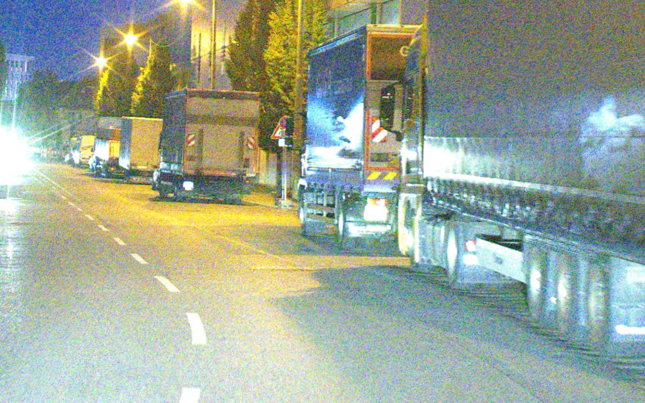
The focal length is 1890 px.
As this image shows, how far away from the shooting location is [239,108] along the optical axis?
213ft

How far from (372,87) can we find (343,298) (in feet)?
36.8

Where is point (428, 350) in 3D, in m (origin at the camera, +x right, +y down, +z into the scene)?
(0.85, 1.20, 15.25)

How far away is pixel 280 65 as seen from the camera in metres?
77.9

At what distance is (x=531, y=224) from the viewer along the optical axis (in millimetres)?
18450

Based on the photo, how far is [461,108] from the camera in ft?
78.0

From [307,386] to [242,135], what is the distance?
5216 centimetres

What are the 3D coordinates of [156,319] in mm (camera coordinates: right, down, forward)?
(-1552, 1098, 17593)

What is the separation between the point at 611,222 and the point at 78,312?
5575mm

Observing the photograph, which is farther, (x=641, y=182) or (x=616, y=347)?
(x=616, y=347)

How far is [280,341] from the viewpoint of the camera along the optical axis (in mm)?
15913

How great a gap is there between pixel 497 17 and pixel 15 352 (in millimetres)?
8343

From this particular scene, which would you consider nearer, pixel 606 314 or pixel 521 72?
pixel 606 314

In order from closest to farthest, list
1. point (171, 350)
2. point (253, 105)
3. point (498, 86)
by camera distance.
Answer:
point (171, 350) < point (498, 86) < point (253, 105)

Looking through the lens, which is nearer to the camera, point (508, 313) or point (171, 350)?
point (171, 350)

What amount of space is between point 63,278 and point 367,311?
5.54 m

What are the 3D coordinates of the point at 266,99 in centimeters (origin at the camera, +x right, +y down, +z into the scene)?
(-191, -347, 6490)

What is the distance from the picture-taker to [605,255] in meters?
15.2

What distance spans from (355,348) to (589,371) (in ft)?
7.17

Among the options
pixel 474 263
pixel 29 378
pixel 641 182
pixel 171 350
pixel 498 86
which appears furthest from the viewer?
pixel 474 263

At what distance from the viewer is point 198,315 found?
18111 millimetres

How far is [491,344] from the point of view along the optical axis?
52.2 feet

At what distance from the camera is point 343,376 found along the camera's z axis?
44.2ft
